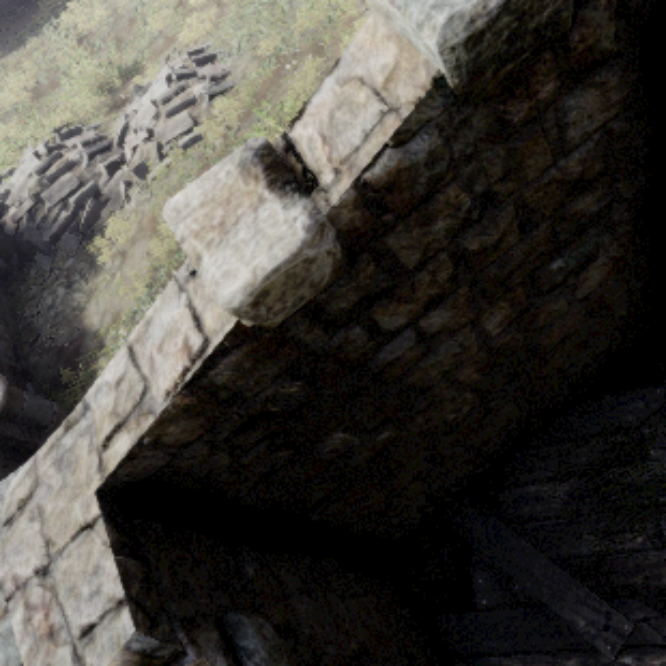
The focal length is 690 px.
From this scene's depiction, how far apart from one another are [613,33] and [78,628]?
13.1 feet

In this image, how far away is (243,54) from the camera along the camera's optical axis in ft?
46.5

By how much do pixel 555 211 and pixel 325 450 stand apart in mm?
2306

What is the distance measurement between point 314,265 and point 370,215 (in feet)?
1.22

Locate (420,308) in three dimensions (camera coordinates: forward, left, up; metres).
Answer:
(4.22, -0.56, 0.17)

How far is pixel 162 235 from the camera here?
13.0 m

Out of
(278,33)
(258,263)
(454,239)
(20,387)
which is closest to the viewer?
(258,263)

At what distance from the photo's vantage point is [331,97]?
333 centimetres

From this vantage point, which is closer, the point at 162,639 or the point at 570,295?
the point at 162,639

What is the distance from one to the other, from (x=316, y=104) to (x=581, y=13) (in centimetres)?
133

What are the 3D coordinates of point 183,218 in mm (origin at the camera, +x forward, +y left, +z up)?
(3470, 719, 587)

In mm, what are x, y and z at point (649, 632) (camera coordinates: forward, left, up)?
(6095, -2860, -2653)

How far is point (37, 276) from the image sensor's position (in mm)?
14495

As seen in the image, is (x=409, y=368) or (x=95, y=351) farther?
(x=95, y=351)

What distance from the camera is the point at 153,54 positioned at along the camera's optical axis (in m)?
16.4

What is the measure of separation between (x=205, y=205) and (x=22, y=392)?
367 inches

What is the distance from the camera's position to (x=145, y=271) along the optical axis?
12863 mm

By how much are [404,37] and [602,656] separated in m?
5.82

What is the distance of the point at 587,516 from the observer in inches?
270

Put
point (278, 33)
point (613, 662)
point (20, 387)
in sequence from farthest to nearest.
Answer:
point (278, 33), point (20, 387), point (613, 662)

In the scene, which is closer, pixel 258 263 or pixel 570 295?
pixel 258 263

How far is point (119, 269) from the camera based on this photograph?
13.4 metres

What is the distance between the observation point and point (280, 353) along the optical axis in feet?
12.6
